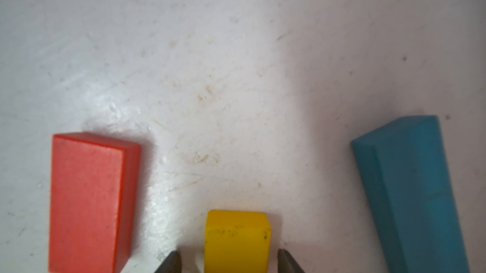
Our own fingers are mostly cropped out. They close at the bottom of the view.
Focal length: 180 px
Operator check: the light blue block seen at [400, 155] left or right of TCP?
Right.
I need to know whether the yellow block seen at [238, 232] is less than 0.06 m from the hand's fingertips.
yes
